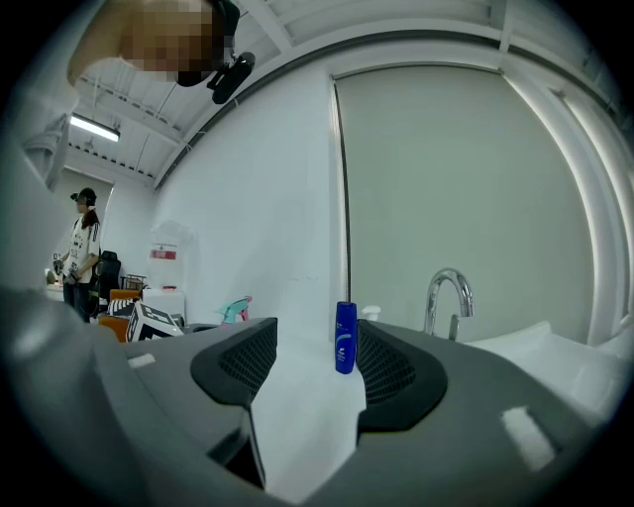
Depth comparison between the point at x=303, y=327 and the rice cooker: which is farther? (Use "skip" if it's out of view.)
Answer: skip
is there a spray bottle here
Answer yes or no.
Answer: yes
